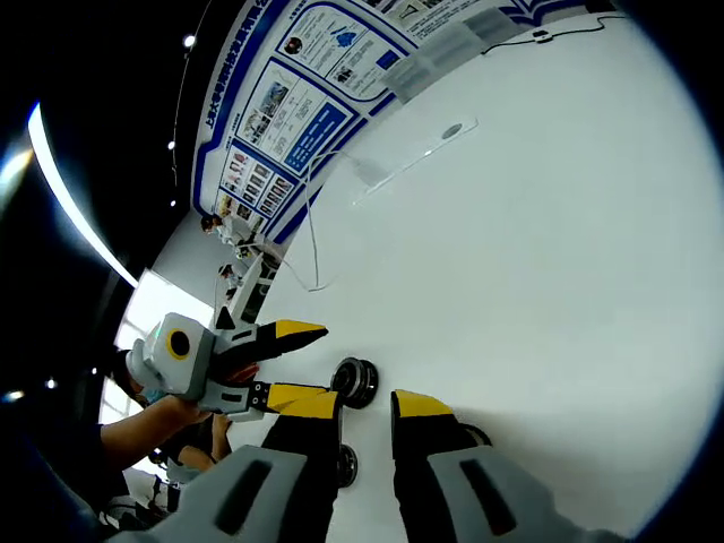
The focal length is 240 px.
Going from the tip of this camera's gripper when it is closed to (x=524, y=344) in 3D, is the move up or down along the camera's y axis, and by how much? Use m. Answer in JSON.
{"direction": "up", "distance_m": 0.027}

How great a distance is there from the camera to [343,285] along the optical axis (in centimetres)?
32.1

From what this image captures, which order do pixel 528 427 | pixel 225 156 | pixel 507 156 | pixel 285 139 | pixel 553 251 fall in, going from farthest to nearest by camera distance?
pixel 225 156
pixel 285 139
pixel 507 156
pixel 553 251
pixel 528 427

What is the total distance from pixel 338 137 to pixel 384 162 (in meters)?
1.91

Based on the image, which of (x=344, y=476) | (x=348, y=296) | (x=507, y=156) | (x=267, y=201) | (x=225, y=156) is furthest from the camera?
(x=267, y=201)

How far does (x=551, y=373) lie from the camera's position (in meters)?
0.09

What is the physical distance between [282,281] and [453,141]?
0.55 meters

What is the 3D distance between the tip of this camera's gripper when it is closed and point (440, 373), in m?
0.05

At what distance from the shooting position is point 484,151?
0.720 ft

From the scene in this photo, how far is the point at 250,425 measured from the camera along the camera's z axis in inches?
13.37

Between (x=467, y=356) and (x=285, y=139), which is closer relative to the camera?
(x=467, y=356)

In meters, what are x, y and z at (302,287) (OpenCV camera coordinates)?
(-0.127, 0.015, 0.465)

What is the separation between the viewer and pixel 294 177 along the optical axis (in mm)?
2530

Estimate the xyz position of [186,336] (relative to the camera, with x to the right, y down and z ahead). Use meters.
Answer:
(-0.166, 0.052, 0.170)

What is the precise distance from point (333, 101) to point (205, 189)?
101.20 inches

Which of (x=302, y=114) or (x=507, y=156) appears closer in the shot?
(x=507, y=156)

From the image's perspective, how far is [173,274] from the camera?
3169mm

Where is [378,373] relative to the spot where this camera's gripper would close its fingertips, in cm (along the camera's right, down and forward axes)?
(0.6, 1.5, 6.0)

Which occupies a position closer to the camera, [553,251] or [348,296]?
[553,251]

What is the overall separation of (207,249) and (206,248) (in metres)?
0.03

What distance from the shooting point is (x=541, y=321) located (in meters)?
0.10

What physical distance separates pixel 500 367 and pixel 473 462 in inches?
3.09

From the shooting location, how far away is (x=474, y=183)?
0.21 metres

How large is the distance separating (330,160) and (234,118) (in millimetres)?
1224

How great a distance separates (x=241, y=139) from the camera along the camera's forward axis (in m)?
2.10

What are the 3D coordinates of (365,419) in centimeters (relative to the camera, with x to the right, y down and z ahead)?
(-0.1, 11.0, 16.7)

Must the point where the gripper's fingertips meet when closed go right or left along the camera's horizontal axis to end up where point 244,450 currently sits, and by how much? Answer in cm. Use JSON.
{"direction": "left", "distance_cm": 4.0}
